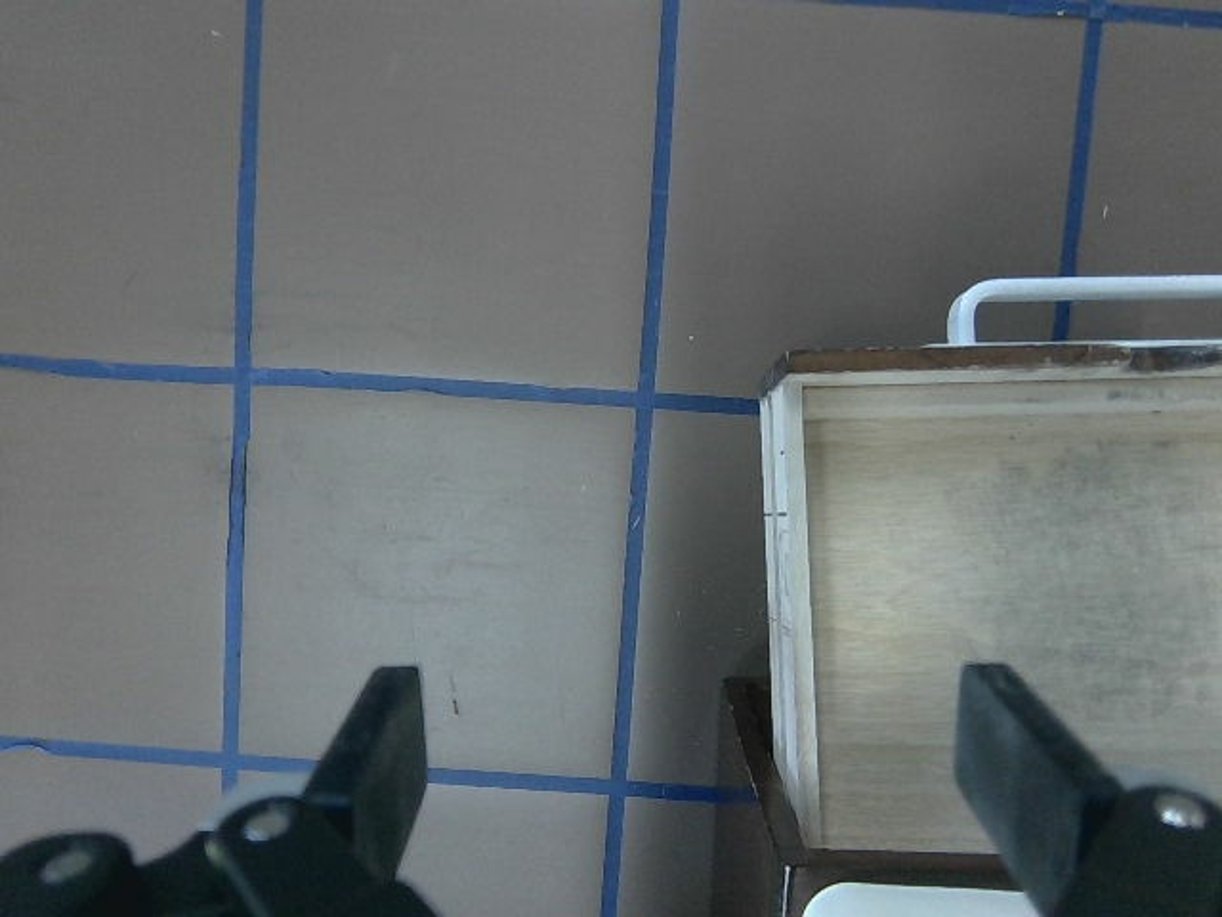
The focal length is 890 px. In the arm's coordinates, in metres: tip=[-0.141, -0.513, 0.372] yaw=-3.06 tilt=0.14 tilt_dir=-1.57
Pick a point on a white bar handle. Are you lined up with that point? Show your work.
White bar handle: pixel (1190, 285)
Where the gripper would land: (654, 477)
Offset right in the picture ≈ 0.236 m
Offset up in the picture ≈ 0.093 m
Picture right, in the arm's axes = (cos(yaw), sin(yaw)) = (cos(-3.06), sin(-3.06)) = (-0.997, -0.082)
Picture up, in the arm's axes = (-sin(yaw), cos(yaw)) = (0.082, -0.997)
Move = offset right × picture right + offset up × picture up = 0.236 × (-0.997, -0.082) + 0.093 × (0.082, -0.997) = (-0.228, -0.112) m
New position = tip + move = (-0.141, -0.513) + (-0.228, -0.112) = (-0.369, -0.625) m
Distance to move = √((-0.228)² + (-0.112)²) = 0.254 m
Lined up (within 0.02 m)? 0.254 ≥ 0.02, so no
